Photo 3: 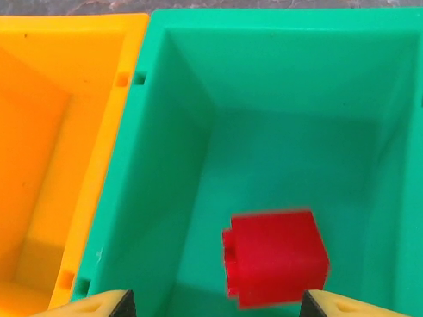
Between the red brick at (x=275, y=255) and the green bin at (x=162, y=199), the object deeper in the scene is the green bin.
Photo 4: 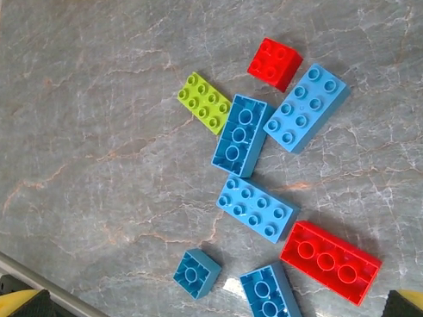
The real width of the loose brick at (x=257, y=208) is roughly 3.1 cm.
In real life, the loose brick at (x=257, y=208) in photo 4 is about 6.5 cm long.
